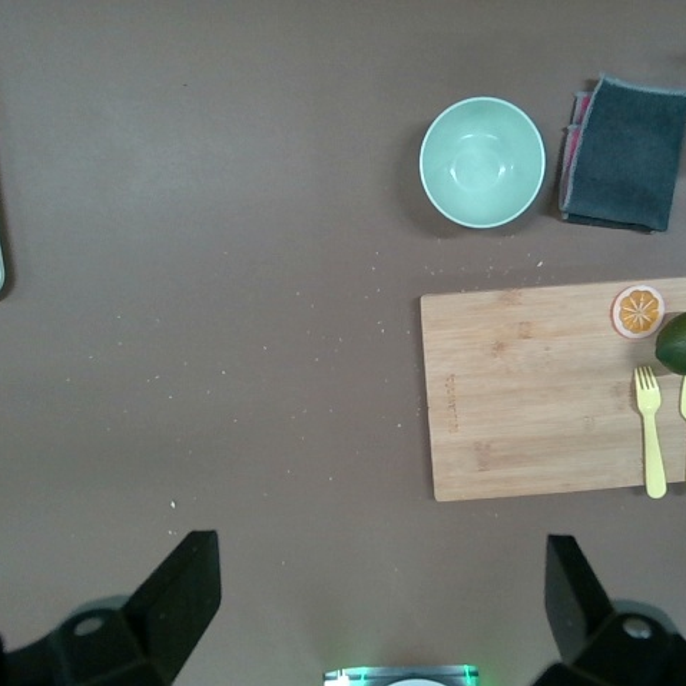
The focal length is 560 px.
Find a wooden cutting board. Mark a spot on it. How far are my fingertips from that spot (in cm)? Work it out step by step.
Where the fingertips would meet: pixel (387, 548), depth ≈ 16.4 cm
Wooden cutting board: pixel (533, 414), depth ≈ 61.8 cm
Forward = object depth - fingertip depth = 61.8 - 16.4 = 45.4 cm
Right of the fingertips ≈ 13.2 cm
Down from the fingertips ≈ 1.6 cm
Total distance = √(forward² + right² + down²) = √(45.4² + 13.2² + 1.6²) = 47.3 cm
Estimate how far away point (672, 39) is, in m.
0.556
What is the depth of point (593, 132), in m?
0.557
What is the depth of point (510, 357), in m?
0.604
